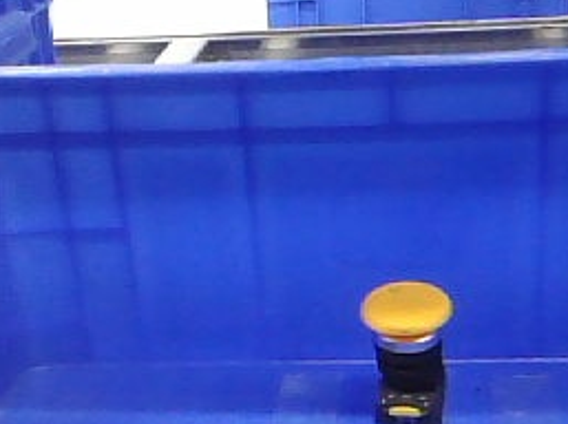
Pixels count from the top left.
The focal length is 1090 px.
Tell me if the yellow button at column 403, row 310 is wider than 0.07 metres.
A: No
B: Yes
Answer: A
